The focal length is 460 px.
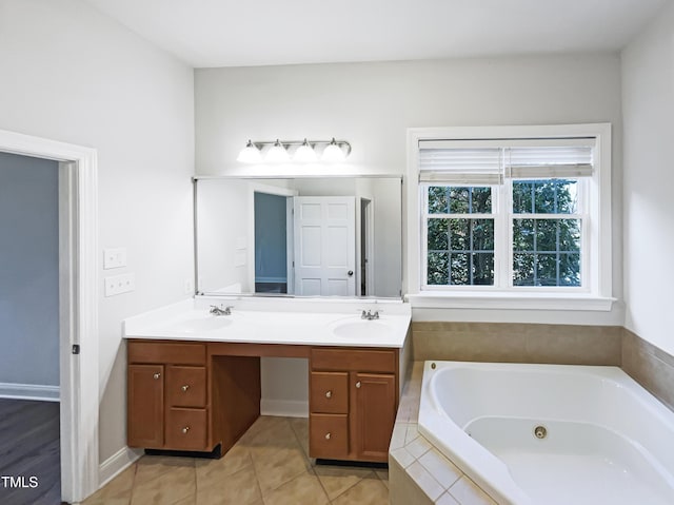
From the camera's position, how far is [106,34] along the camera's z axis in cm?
248

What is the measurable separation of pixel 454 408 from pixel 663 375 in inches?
45.0

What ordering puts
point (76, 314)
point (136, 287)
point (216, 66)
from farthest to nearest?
point (216, 66)
point (136, 287)
point (76, 314)

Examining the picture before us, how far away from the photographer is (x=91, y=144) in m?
2.38

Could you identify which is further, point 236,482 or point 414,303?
point 414,303

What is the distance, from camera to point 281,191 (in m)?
3.34

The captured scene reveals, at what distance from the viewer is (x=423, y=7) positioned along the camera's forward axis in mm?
2422

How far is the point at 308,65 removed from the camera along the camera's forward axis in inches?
130

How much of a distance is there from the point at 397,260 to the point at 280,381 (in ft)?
4.11

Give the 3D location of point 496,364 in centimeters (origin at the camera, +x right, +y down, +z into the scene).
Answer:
(108, 75, 311)

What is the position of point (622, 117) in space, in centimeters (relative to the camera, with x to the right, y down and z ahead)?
(187, -88, 301)

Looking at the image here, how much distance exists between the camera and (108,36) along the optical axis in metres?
2.50

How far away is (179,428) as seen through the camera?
8.82ft

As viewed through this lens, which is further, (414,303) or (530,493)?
(414,303)

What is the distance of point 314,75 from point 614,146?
2088 mm

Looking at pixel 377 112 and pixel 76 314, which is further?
pixel 377 112

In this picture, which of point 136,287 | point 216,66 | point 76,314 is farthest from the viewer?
point 216,66

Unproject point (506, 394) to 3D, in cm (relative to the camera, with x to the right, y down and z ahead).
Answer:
(110, 92, 299)

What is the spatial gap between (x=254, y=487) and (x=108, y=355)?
42.3 inches

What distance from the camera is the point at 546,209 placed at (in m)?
3.29

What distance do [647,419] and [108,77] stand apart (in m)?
3.43

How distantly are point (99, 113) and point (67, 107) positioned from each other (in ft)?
0.72

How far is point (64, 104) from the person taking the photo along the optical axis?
2.20 meters
